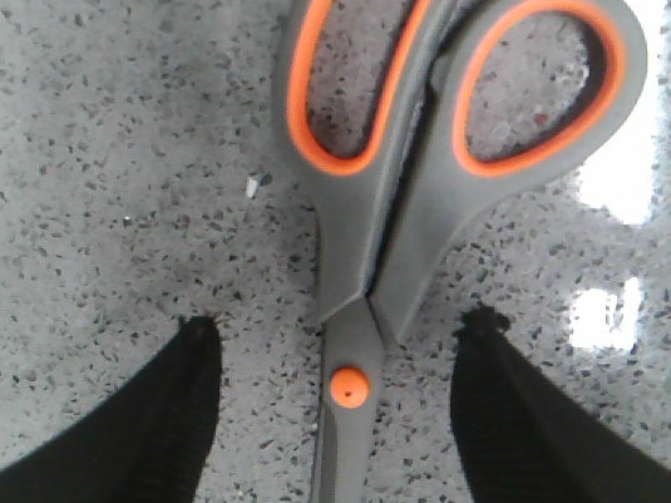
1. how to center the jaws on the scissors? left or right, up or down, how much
Right by 1.4 cm, up by 1.4 cm
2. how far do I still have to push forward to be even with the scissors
Roughly 3.8 cm
